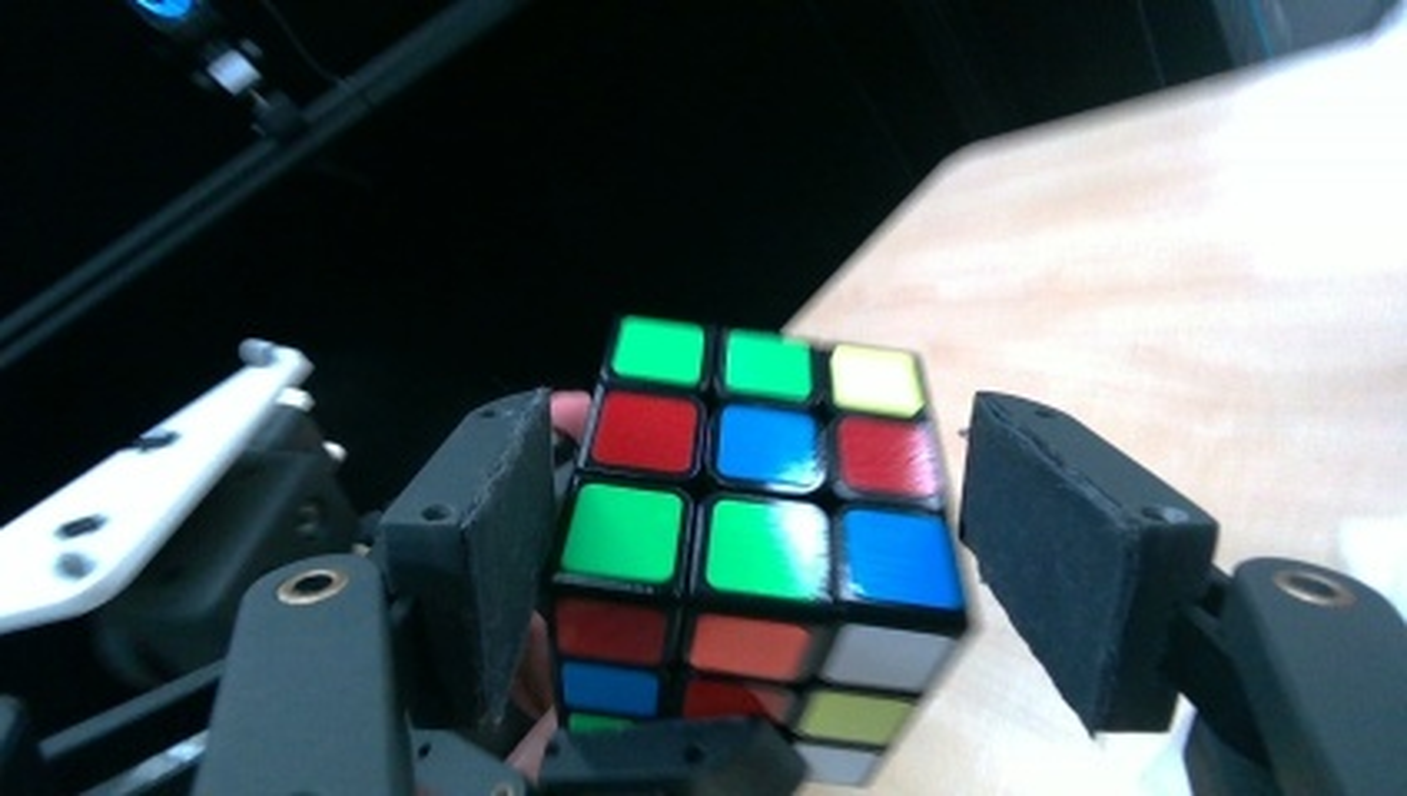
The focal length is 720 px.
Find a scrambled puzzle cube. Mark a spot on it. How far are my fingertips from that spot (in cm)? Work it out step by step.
Where the fingertips would meet: pixel (758, 440), depth: about 11.2 cm
Scrambled puzzle cube: pixel (754, 578), depth: about 9.1 cm
Ahead = object depth - fingertip depth = 9.1 - 11.2 = -2.1 cm
Right of the fingertips: about -0.2 cm
Down from the fingertips: about 1.6 cm
Total distance = sqrt(ahead^2 + right^2 + down^2) = sqrt((-2.1)^2 + (-0.2)^2 + 1.6^2) = 2.6 cm
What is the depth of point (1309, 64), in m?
0.395
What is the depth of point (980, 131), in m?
1.407
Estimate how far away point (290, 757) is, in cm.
4.8
